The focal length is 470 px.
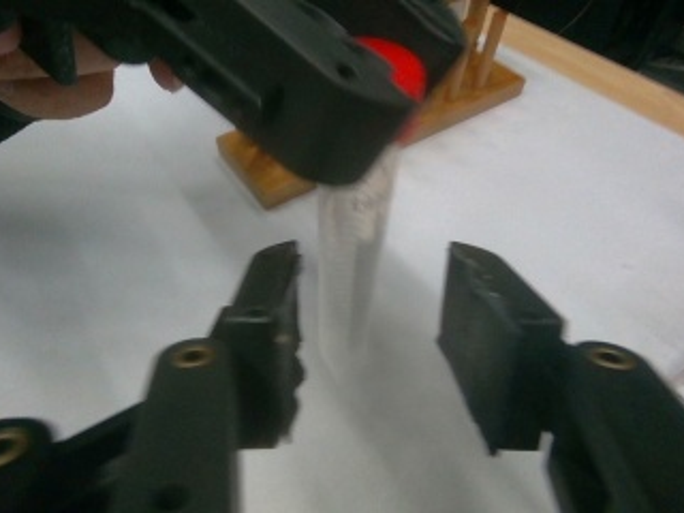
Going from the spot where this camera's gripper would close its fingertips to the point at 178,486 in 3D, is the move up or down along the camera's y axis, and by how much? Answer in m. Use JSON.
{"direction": "down", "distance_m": 0.018}

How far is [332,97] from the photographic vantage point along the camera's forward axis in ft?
0.22

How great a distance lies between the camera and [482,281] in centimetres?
9.0

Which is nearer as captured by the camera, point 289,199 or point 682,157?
point 289,199

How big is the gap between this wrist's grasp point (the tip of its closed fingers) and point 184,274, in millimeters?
173

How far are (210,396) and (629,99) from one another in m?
0.48

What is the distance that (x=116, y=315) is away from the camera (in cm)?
23.9

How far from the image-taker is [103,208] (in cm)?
28.8

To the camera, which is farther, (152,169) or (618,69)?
(618,69)

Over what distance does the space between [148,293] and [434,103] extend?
238 mm

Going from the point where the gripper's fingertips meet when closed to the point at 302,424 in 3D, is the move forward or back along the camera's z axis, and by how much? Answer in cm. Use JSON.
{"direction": "forward", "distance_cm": 9.6}

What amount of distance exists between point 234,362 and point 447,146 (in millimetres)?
295

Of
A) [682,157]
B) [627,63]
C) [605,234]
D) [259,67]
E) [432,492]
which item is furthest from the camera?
[627,63]

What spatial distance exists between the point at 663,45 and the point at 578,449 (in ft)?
6.58

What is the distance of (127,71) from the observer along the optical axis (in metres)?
0.39

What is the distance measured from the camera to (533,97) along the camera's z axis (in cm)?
38.2

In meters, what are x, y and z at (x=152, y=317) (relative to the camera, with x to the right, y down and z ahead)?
(-0.099, 0.032, 0.239)

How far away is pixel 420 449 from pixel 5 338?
209mm

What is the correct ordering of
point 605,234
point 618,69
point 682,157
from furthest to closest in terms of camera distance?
point 618,69 → point 682,157 → point 605,234

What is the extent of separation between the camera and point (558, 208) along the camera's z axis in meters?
0.30

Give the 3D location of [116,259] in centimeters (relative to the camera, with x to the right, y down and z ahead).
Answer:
(-13.0, 0.2, 26.2)

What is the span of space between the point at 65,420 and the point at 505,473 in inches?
7.66

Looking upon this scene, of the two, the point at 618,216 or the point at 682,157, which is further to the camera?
the point at 682,157

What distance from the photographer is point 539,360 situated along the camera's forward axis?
7.6 centimetres

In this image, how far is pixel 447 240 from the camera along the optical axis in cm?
28.2

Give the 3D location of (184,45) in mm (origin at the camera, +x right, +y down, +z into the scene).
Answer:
(-24, -32, 68)

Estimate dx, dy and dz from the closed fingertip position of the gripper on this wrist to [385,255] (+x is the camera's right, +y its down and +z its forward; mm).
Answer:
(20, -7, 160)
